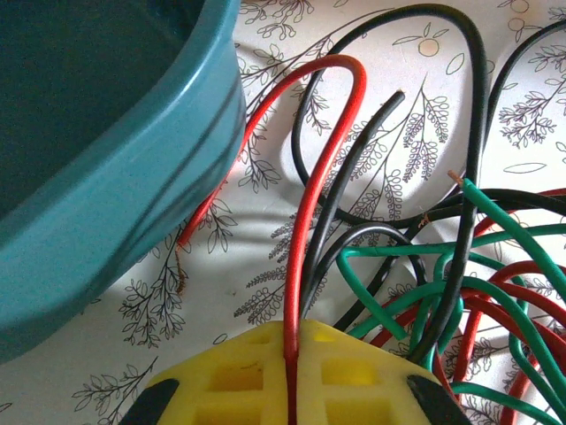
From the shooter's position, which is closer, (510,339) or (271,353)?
(271,353)

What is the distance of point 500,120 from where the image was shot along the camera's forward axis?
12.3 cm

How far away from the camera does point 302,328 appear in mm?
84

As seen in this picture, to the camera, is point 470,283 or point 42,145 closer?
point 470,283

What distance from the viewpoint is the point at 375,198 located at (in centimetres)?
12.0

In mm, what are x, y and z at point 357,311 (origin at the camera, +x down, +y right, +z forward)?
(31, 23, 110)

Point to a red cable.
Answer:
(323, 177)

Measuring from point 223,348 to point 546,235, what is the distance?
10.7 centimetres

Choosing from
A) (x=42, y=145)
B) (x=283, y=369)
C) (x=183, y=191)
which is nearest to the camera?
(x=283, y=369)

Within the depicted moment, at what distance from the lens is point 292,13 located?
0.145 metres

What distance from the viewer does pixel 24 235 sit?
0.185 feet

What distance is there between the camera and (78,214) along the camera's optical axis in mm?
65

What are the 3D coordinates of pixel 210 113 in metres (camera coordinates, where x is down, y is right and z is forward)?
(-0.024, -0.018, 0.083)

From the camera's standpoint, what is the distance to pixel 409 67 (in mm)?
132

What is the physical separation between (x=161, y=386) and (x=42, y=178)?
0.110 meters

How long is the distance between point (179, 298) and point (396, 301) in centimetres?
7.1

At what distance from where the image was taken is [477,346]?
104mm

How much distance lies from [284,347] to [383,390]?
22 millimetres
